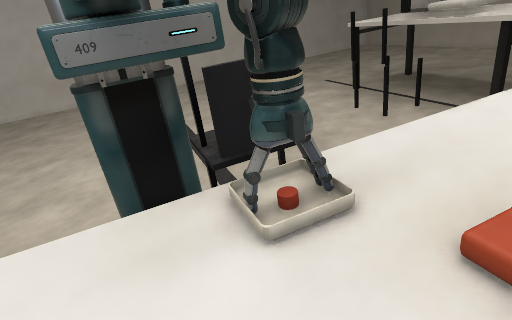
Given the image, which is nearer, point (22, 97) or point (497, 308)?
point (497, 308)

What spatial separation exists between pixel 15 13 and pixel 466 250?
6.028m

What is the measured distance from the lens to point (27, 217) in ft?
6.838

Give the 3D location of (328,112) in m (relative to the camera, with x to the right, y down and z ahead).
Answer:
(0.718, -0.471, 3.165)

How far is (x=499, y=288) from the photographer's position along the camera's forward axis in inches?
10.69

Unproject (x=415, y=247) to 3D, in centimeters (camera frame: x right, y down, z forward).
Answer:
(16.4, 9.0, 32.8)

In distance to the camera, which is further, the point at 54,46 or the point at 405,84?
the point at 405,84

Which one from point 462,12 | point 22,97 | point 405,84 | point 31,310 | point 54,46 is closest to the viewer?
point 31,310

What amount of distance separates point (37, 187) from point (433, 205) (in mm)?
2871

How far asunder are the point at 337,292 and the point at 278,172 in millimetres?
228

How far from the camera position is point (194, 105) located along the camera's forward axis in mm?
1411

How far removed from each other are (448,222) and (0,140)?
5028mm

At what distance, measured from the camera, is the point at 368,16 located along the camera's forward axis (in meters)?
6.899

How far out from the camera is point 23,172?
9.372 ft

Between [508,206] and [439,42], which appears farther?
[439,42]

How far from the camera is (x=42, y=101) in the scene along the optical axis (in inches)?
199.21

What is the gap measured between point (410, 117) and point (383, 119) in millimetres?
217

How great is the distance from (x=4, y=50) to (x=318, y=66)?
4.834m

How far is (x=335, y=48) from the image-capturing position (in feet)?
22.605

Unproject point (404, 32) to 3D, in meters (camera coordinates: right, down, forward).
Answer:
(2.877, -2.470, 6.188)

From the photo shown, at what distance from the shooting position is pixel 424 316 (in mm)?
258

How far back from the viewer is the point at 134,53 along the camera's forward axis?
0.520 meters

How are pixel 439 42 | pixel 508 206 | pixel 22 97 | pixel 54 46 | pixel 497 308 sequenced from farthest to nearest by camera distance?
pixel 439 42 > pixel 22 97 > pixel 54 46 > pixel 508 206 > pixel 497 308
